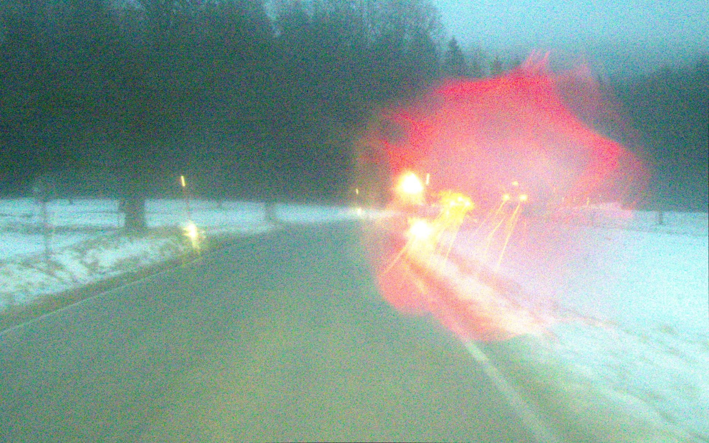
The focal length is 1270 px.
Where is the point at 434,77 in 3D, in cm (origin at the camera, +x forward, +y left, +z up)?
(5631, -367, 615)

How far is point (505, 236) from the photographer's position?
56.4 metres

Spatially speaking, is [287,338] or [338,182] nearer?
[287,338]

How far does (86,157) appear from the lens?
142 ft

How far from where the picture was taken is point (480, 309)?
17148 millimetres

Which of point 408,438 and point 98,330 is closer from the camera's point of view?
point 408,438

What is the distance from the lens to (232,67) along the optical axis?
4400cm

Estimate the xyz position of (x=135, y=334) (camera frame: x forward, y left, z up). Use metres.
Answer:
(13.43, 2.30, -1.24)

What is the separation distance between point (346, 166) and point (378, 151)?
5.21ft

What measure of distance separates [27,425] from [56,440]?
0.58m

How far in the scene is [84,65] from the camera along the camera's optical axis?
41.8 metres

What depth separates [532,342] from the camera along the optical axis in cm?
1373

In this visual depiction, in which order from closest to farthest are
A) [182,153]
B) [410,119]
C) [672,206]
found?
[672,206] < [182,153] < [410,119]

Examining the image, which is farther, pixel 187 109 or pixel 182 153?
pixel 187 109

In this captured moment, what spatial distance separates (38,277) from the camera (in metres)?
25.2

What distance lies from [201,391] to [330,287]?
10065 mm

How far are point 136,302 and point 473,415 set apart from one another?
1033 cm

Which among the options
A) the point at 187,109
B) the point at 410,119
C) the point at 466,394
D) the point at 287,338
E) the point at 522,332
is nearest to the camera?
the point at 466,394

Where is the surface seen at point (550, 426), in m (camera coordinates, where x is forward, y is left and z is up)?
(8.54, -1.34, -1.40)

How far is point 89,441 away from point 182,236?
3021 cm

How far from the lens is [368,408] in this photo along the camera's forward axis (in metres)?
8.99

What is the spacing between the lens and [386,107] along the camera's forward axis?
56648 mm

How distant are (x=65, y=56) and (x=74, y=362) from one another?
3242 cm
